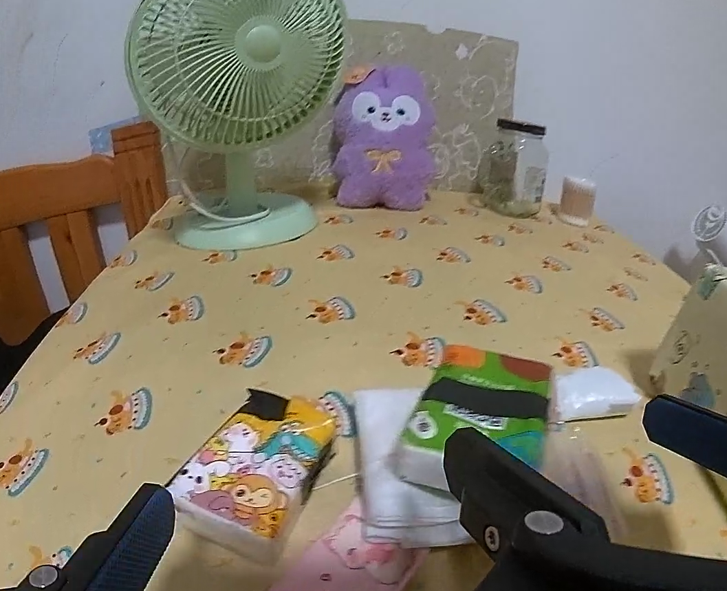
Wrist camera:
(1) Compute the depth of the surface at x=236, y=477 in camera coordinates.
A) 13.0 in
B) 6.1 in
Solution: B)
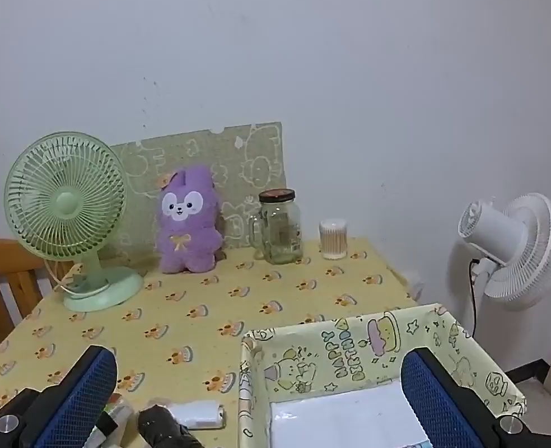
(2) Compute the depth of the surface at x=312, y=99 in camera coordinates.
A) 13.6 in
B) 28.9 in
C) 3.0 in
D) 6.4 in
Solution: B)
